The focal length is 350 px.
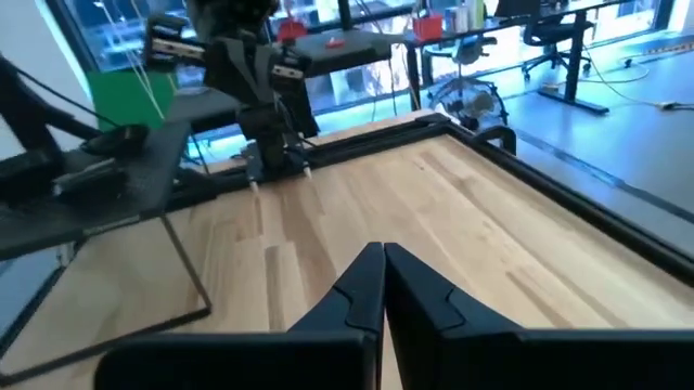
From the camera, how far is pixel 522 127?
285.9 centimetres

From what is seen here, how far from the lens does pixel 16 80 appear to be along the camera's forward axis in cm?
52.7

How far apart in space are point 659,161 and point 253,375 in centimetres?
277.5

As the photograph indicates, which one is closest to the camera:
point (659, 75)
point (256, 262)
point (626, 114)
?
point (256, 262)

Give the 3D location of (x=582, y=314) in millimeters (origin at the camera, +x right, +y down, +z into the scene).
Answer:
(220, 114, 333)

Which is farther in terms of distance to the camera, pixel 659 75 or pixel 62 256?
pixel 659 75

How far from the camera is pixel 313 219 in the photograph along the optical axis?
0.558 metres

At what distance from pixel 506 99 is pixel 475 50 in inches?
29.08

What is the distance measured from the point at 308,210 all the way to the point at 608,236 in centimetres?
41.5

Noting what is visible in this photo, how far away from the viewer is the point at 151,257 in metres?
0.541

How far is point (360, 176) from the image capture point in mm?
656

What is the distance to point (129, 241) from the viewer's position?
594 millimetres

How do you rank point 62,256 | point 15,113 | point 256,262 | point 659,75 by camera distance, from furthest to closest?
point 659,75
point 62,256
point 15,113
point 256,262

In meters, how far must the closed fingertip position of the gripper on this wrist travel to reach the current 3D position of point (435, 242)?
0.369

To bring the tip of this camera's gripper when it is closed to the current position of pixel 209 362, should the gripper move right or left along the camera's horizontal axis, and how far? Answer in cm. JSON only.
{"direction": "left", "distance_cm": 2.5}

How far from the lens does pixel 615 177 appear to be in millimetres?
2041

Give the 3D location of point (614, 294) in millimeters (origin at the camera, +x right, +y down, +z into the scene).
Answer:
(260, 98, 346)

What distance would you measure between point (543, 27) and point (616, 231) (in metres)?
3.433

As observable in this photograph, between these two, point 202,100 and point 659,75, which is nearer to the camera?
point 202,100

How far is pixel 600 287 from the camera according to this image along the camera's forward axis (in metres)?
0.355

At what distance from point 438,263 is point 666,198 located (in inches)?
80.35

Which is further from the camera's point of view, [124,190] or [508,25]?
[508,25]

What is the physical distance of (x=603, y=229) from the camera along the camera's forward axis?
1.377 ft

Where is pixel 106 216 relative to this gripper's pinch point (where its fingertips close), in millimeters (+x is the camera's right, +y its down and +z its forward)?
(-250, 1, 230)

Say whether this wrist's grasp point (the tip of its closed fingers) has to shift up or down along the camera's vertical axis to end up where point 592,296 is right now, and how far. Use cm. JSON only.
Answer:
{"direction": "down", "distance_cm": 8.2}

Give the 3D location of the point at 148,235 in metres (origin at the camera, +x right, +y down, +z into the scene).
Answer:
(-0.352, 0.068, 0.598)

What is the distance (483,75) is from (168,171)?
12.661ft
